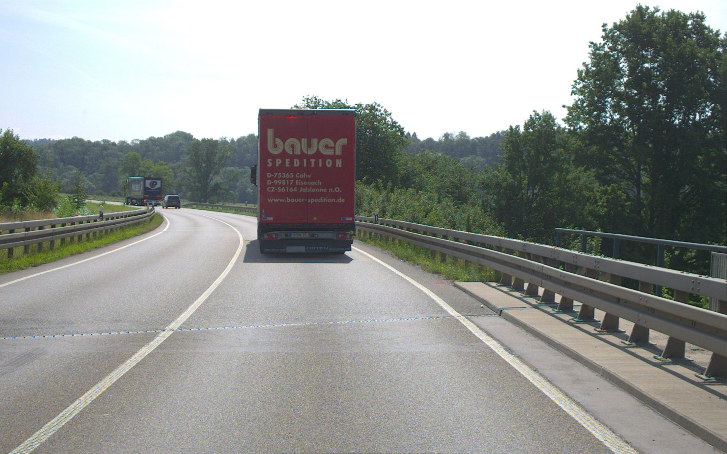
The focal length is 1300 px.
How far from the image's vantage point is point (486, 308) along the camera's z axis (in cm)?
1870

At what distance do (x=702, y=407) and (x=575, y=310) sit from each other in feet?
26.4

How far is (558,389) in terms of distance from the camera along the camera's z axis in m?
10.7

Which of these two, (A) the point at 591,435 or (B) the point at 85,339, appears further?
(B) the point at 85,339

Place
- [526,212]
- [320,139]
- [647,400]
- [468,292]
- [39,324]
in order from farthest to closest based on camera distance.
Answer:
1. [526,212]
2. [320,139]
3. [468,292]
4. [39,324]
5. [647,400]

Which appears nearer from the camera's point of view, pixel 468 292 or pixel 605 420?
pixel 605 420

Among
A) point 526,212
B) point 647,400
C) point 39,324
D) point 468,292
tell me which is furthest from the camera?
point 526,212

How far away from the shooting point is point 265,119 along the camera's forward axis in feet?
109

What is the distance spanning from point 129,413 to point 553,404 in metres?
3.18

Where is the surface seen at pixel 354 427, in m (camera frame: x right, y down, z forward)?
(-0.04, 1.40, 8.90)

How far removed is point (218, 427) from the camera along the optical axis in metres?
8.82

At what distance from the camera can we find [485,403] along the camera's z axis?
998 cm

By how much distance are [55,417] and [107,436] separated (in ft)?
2.93

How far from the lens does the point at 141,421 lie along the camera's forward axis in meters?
9.01

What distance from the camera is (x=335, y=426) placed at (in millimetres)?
8894

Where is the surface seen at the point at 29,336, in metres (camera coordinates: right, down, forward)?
(-3.73, 1.28, 14.62)

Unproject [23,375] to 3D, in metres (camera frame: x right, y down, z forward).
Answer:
(-2.94, 1.33, 11.29)

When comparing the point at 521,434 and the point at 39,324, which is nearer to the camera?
the point at 521,434

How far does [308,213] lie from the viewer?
3345 centimetres

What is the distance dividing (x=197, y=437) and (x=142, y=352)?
485 cm

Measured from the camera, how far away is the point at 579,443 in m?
8.24

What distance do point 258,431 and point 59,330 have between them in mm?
7083

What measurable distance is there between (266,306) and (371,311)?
5.20 ft
